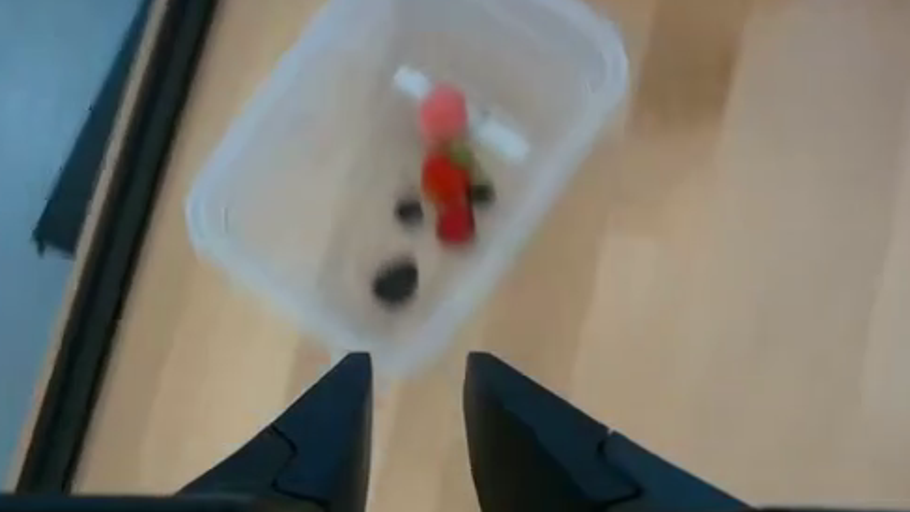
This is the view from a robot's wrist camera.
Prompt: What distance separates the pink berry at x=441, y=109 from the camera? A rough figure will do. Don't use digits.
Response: thirty-one centimetres

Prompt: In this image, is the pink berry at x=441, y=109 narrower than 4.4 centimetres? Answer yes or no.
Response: yes

